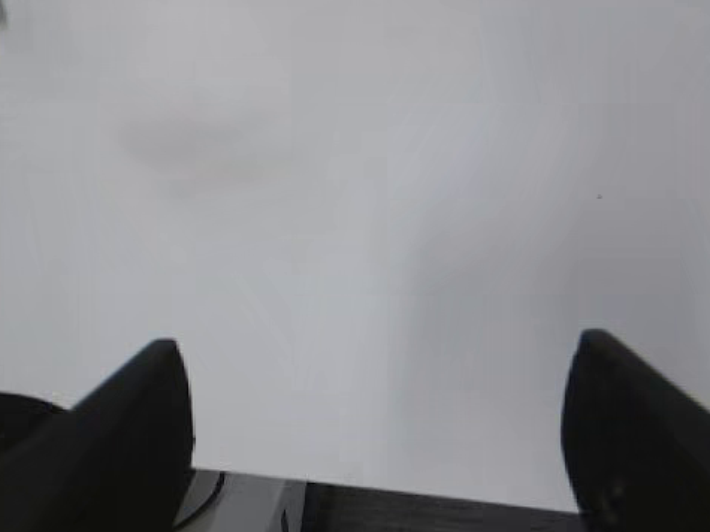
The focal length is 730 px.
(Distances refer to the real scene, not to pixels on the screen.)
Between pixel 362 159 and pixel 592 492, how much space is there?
185 mm

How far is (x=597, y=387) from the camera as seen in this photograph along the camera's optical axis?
10.2cm

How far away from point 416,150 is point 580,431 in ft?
0.575

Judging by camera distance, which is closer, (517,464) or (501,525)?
(517,464)

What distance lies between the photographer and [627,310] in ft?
0.921

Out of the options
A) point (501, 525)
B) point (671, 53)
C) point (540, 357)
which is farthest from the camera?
point (501, 525)

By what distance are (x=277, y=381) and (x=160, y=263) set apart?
65 mm

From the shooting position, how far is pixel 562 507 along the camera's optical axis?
0.297m

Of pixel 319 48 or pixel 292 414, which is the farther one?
pixel 292 414

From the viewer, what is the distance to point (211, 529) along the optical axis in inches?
26.89

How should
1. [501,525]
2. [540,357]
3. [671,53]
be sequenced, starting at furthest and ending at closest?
[501,525], [540,357], [671,53]

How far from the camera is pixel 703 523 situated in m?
0.072

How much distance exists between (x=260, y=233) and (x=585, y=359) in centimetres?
19.2

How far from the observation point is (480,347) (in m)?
0.288

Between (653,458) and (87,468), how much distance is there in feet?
0.214

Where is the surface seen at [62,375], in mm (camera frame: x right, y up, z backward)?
(-117, -44, -303)

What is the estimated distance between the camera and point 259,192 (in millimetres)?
279

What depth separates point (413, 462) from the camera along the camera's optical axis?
30.1 centimetres

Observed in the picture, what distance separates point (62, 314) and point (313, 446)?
0.112 m

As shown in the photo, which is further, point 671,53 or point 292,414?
point 292,414

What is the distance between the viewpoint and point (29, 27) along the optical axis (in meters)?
0.270

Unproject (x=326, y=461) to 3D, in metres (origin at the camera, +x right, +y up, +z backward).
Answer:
(-0.011, -0.079, -0.303)

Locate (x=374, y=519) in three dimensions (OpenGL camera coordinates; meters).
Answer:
(0.028, -0.359, -1.057)
